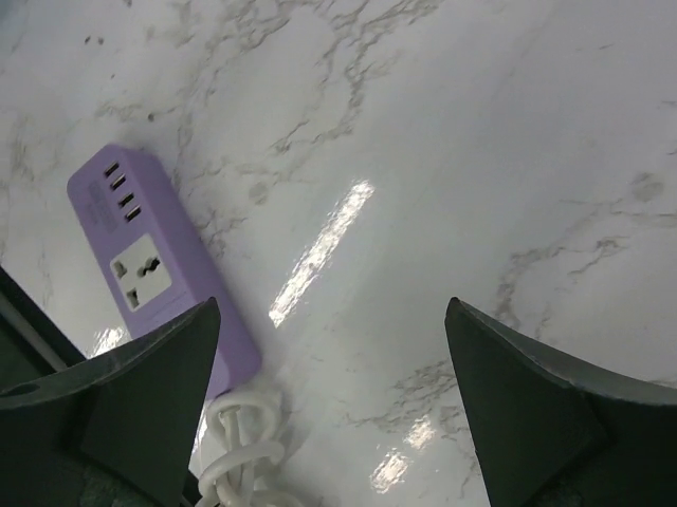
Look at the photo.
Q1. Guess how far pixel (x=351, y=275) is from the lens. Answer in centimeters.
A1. about 23 centimeters

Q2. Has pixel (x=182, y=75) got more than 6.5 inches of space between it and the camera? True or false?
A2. true

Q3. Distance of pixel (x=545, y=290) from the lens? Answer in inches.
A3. about 8 inches

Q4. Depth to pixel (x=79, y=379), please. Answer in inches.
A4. about 3 inches

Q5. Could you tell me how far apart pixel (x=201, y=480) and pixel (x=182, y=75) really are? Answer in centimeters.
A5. about 23 centimeters

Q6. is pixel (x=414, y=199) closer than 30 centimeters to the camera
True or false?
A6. true

